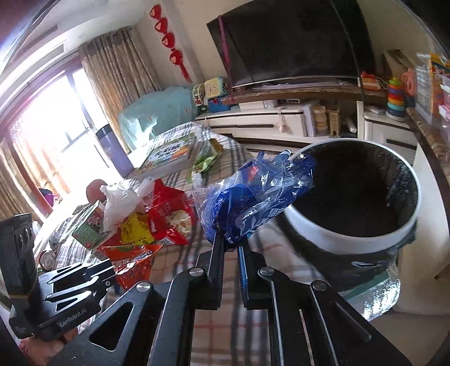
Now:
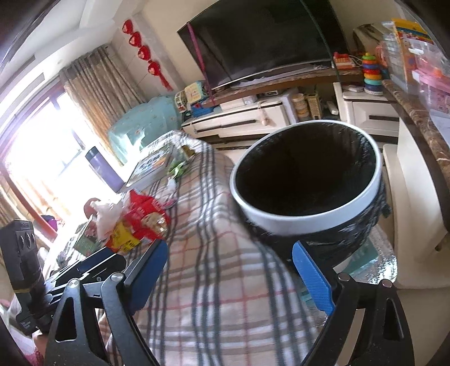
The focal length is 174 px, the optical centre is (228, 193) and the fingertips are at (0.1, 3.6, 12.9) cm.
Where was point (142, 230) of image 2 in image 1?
[165, 229]
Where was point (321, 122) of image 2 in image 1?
[363, 142]
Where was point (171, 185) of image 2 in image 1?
[197, 179]
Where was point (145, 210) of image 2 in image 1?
[172, 206]
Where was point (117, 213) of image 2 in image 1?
[133, 204]
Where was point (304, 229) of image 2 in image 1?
[357, 250]
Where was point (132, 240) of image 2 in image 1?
[147, 238]
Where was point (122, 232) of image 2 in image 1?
[135, 227]
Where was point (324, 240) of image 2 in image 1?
[368, 261]
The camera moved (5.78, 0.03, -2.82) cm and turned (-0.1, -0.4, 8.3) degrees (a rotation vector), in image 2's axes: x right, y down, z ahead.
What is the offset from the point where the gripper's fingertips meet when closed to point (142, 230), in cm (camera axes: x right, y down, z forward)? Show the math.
Match in image 1: (165, 229)
Lens distortion: too large to triangulate
Estimated depth ≈ 22.6 cm
Right of the camera ≈ -12.5 cm
Down from the camera ≈ 5.4 cm
Offset = (right, down, depth) − fingertips = (-12.5, 5.4, 22.6) − (0.1, 3.6, 12.9) = (-12.6, 1.8, 9.7) cm
Would the fingertips close on that exact spot? no
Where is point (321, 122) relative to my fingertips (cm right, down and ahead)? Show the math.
Match in image 1: (363, 142)
Lens distortion: too large to triangulate
Estimated depth ≈ 23.6 cm
Right of the camera ≈ 15.3 cm
Down from the camera ≈ -11.5 cm
Offset = (right, down, depth) − fingertips = (15.3, -11.5, 23.6) − (0.1, 3.6, 12.9) = (15.2, -15.1, 10.7) cm
Would the fingertips close on that exact spot? no
